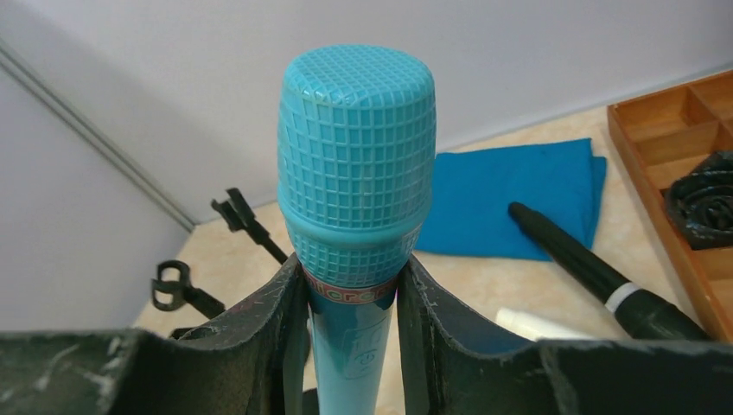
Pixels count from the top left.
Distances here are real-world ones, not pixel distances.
range the spot at pixel x=44, y=300 to the spot at pixel x=188, y=300 ... 20.0 in
spatial distance the spot at pixel x=706, y=302 to the spot at pixel x=378, y=251 ... 13.6 in
deeper of the spot at pixel x=44, y=300 and the spot at pixel x=706, y=302 ... the spot at pixel x=44, y=300
more distant of the spot at pixel x=711, y=20 / the spot at pixel x=188, y=300 ... the spot at pixel x=711, y=20
the spot at pixel x=378, y=251 vs the spot at pixel x=641, y=163 nearer camera ... the spot at pixel x=378, y=251
viewer distance to the spot at pixel x=196, y=27 ... 25.1 in
